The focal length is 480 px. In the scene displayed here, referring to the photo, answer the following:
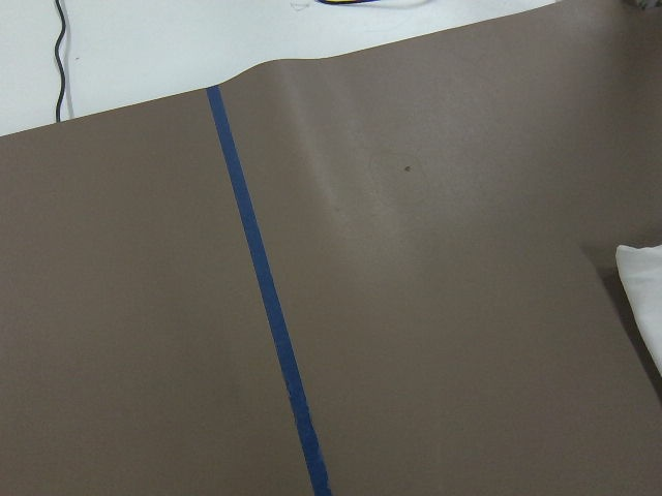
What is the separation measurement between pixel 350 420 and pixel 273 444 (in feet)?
0.157

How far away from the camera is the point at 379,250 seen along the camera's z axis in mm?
333

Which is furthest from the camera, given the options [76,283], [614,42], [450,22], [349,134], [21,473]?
[450,22]

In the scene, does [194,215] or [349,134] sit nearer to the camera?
[194,215]

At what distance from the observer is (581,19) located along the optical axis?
16.14 inches

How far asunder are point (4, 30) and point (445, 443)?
62.1cm

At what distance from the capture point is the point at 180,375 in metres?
0.302

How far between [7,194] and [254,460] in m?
0.259

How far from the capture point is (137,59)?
1.711 feet

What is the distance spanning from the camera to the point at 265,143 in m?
0.364

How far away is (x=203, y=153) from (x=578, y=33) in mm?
327

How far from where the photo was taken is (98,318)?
0.316 metres

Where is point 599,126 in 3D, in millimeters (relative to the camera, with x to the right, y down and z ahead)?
(207, -96, 371)

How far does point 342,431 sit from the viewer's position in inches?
11.42

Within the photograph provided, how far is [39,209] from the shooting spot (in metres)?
0.344

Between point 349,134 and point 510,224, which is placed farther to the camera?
point 349,134

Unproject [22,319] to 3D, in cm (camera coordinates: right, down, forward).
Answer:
(-20.3, 4.5, 31.5)

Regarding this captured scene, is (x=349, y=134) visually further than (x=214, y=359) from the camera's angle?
Yes

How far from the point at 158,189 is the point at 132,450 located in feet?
0.576

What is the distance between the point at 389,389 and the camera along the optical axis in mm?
299

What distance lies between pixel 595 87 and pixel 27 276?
0.447 metres

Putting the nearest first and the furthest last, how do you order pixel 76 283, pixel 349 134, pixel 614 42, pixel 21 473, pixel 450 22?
pixel 21 473 → pixel 76 283 → pixel 349 134 → pixel 614 42 → pixel 450 22

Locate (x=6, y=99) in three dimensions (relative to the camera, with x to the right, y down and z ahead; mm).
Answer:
(-341, -159, 502)
